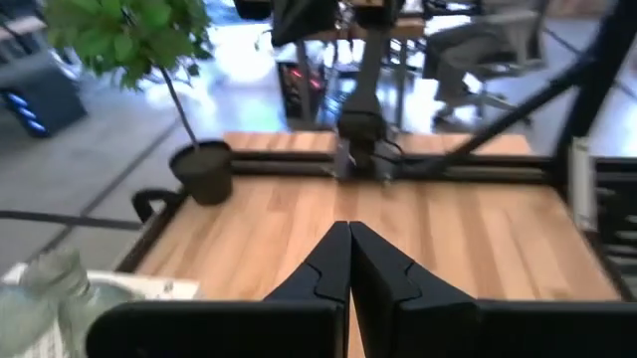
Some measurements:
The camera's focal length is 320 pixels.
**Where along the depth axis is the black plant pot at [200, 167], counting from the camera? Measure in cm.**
~62.4 centimetres

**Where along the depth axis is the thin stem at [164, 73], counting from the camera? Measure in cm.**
~46.6 centimetres

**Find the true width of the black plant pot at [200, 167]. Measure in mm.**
~106 millimetres

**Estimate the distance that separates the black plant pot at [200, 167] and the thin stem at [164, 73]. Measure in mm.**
~205 millimetres

